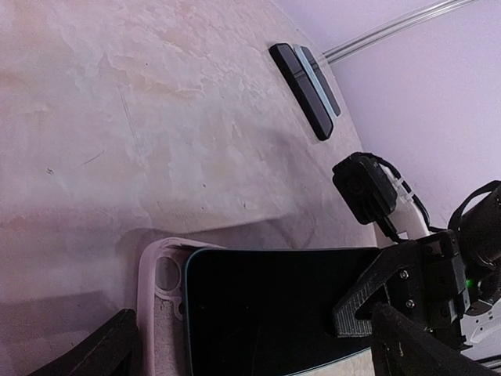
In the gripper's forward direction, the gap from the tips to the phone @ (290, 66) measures 0.317m.
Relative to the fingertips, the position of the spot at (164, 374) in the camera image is lower.
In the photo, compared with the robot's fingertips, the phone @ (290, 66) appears higher.
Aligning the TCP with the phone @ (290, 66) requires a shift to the right.
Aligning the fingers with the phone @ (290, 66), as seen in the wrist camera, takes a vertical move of 0.083m up.
